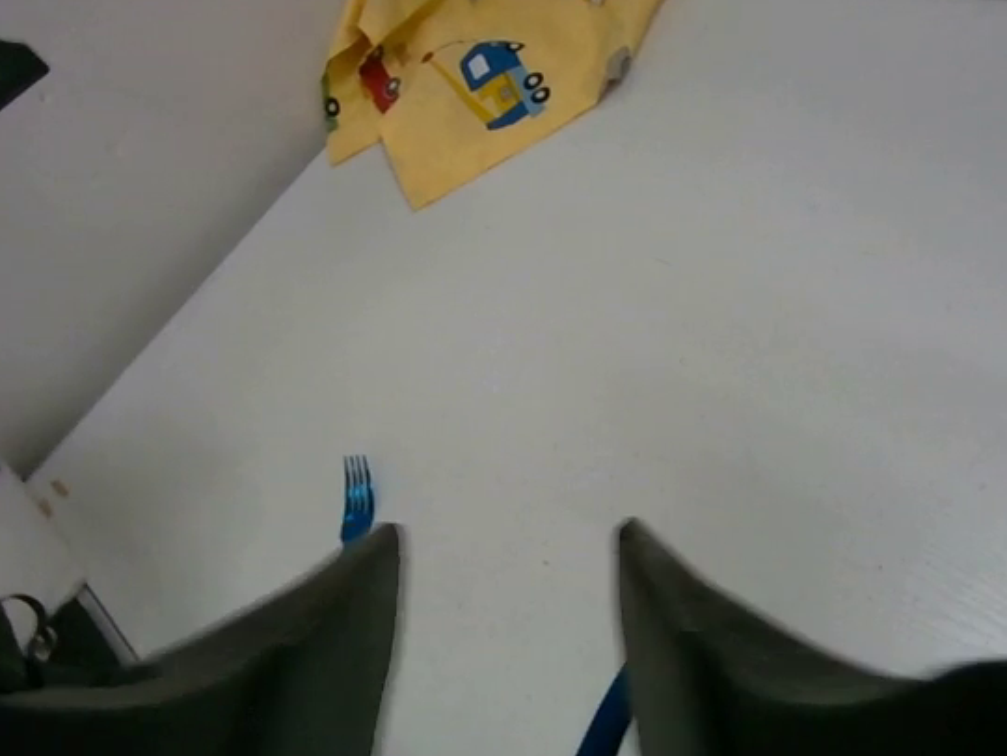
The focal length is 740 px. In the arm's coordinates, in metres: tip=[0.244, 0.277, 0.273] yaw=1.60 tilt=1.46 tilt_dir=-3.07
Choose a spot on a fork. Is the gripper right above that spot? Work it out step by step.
Fork: pixel (358, 483)
Where the gripper would land: (715, 751)
Gap right in the image ~ -0.208 m
Gap up in the image ~ 0.181 m
Image right, in the arm's axes = (cos(yaw), sin(yaw)) = (cos(1.60), sin(1.60)) = (-0.029, 1.000)
Image up, in the arm's axes = (-sin(yaw), cos(yaw)) = (-1.000, -0.029)
Move = gap right * image right + gap up * image up = -0.208 * (-0.029, 1.000) + 0.181 * (-1.000, -0.029) = (-0.175, -0.213) m
Goal = tip + move = (0.244, 0.277) + (-0.175, -0.213) = (0.069, 0.064) m
Distance to move = sqrt((-0.175)**2 + (-0.213)**2) = 0.276 m
Lined up (within 0.02 m)? 0.276 >= 0.02, so no
